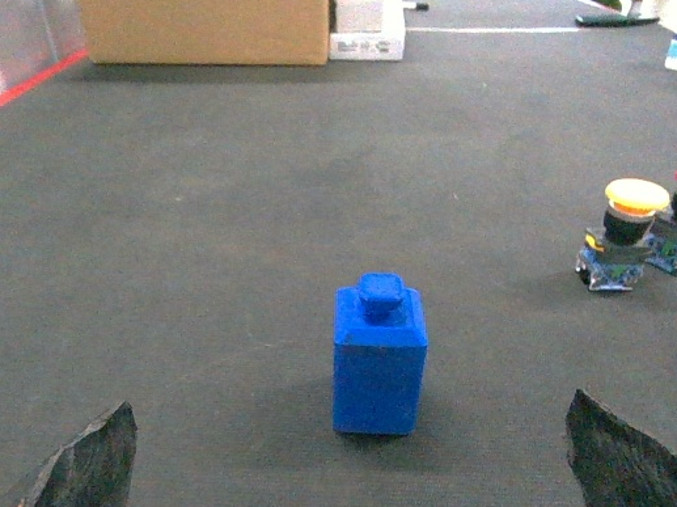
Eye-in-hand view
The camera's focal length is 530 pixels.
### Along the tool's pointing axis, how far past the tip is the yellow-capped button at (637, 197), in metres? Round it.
0.27 metres

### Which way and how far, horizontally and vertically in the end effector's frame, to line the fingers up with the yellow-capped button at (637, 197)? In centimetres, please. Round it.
Right by 22 centimetres, down by 5 centimetres

